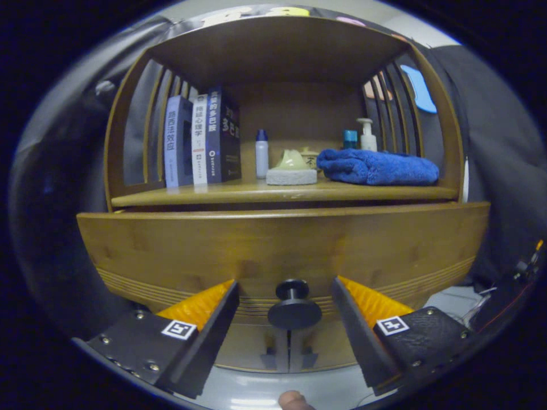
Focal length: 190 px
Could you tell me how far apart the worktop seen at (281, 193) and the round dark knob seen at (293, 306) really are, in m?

about 0.122 meters

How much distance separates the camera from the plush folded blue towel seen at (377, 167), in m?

about 0.201 meters

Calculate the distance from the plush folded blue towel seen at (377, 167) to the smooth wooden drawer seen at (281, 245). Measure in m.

about 0.164 meters

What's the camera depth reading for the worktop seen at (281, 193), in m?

about 0.189 meters

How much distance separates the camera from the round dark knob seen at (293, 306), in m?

about 0.114 meters

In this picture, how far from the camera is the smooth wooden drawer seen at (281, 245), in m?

about 0.137 meters

